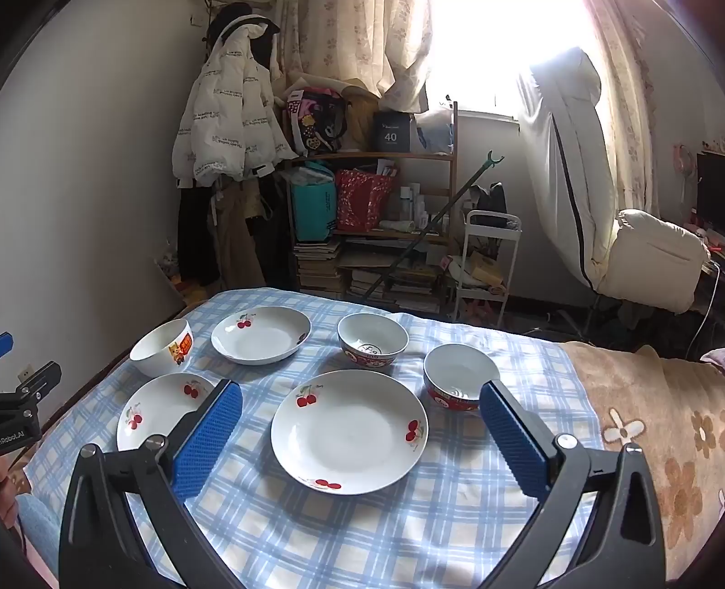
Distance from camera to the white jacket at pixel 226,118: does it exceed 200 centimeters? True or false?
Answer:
False.
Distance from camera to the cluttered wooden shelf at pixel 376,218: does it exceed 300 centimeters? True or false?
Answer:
False.
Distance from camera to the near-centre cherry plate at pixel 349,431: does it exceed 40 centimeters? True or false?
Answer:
False.
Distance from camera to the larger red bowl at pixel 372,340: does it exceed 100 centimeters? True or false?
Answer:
False.
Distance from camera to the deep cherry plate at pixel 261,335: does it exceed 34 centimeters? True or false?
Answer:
True.
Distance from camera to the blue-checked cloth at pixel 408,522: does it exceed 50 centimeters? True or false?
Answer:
False.
